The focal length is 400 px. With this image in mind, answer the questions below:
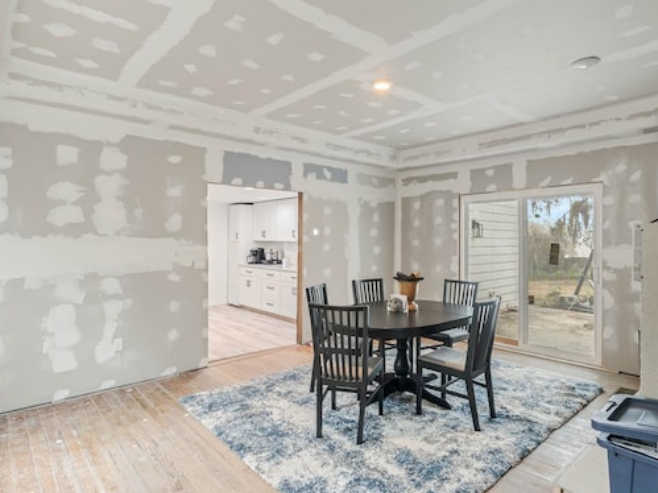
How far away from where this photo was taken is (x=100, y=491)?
2392mm

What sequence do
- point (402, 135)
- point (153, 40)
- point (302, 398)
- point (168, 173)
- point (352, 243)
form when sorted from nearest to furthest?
point (153, 40)
point (302, 398)
point (168, 173)
point (402, 135)
point (352, 243)

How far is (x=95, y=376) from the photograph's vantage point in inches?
150

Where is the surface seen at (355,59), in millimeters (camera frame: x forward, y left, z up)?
(2831, -194, 1345)

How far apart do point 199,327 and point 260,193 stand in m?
3.04

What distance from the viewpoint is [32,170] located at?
137 inches

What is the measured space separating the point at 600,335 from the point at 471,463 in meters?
2.75

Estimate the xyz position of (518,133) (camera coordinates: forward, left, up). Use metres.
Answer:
(4.46, -2.20, 1.31)

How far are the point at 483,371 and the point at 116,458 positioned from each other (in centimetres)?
263

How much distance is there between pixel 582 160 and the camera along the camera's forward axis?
4305 mm

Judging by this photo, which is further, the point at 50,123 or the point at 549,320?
the point at 549,320

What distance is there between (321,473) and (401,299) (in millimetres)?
1634

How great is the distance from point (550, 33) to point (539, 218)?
2858mm

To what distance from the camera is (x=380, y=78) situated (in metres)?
3.17

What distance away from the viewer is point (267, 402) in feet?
11.5

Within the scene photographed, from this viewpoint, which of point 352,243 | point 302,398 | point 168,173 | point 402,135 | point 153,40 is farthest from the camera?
point 352,243

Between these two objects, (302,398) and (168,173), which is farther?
(168,173)

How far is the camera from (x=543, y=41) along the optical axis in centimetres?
248

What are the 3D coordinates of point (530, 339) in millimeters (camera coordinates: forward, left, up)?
(4888, -2530, -1159)

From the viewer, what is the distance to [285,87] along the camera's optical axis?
3.42 meters

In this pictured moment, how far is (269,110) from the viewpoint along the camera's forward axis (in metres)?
4.08

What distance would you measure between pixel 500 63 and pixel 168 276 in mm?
3622

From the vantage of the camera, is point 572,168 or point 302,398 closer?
point 302,398
